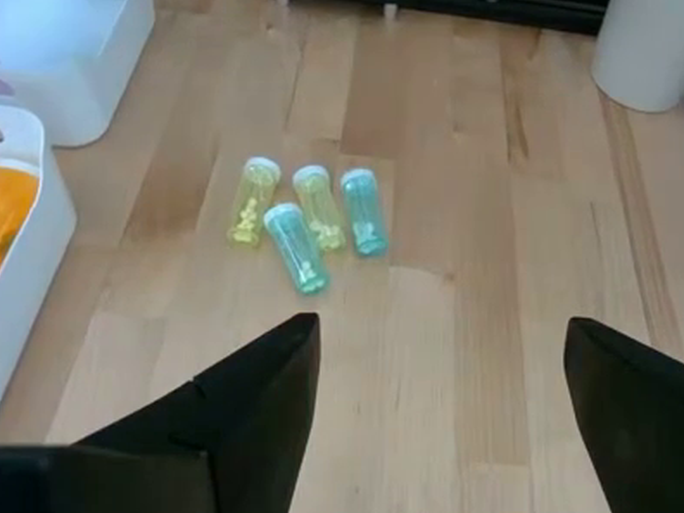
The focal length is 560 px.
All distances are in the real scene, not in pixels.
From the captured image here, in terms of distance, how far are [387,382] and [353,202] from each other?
0.13 metres

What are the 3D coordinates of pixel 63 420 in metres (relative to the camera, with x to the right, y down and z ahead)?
(-0.160, 0.095, 0.338)

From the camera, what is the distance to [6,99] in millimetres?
395

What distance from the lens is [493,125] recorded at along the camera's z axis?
48.1 cm

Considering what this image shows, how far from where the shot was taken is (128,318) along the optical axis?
0.37m

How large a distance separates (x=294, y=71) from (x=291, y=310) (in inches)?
9.23

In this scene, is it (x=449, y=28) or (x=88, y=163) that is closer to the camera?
(x=88, y=163)

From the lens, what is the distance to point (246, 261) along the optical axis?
39.8 centimetres

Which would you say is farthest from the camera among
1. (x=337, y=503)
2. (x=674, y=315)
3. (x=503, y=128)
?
(x=503, y=128)

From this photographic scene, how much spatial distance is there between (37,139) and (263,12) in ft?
0.88

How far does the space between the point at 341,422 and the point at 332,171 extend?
0.20 m

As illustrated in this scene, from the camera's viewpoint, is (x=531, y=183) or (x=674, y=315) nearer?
(x=674, y=315)

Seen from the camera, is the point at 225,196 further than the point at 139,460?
Yes

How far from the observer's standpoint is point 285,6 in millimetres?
550

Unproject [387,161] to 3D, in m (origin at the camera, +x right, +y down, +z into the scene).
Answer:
(0.038, -0.077, 0.452)

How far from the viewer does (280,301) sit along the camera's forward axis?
38.2 cm

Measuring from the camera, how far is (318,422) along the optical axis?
34.2cm

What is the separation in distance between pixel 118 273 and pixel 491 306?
10.05 inches

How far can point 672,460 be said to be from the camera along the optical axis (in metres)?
0.07

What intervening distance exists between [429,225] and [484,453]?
0.17 m

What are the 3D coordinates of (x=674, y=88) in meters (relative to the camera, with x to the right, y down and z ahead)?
(0.302, -0.152, 0.478)

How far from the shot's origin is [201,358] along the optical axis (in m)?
0.36

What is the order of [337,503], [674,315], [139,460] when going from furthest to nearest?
[674,315]
[337,503]
[139,460]
